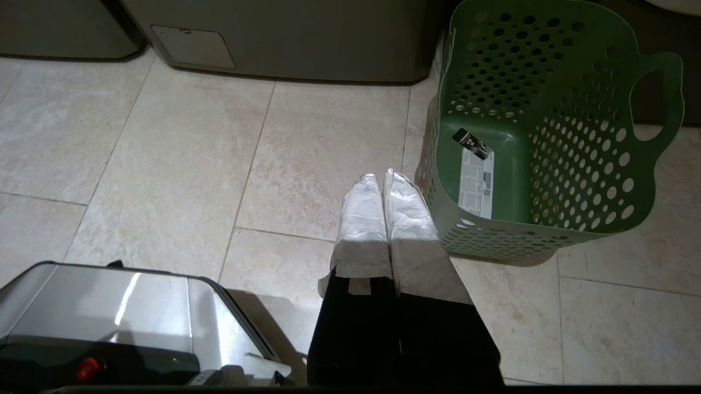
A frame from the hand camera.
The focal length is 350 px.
Is the small red button at (86,368) nearer than 680 millimeters to the camera or not?

yes

Is point (671,62) nearer than 300 millimeters to the camera or not?

no

Is the glossy silver-grey base shell at (126,306) nearer than 1000 millimeters to the camera or not?

yes

